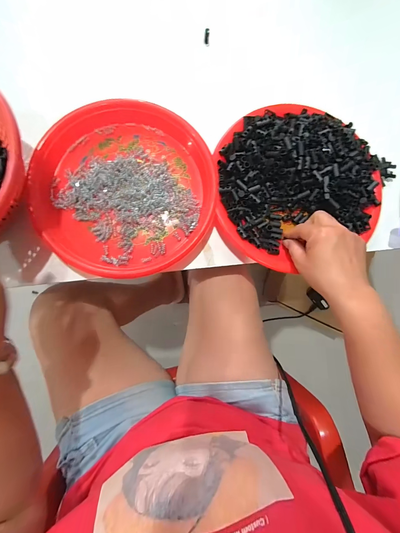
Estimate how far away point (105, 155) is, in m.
0.327
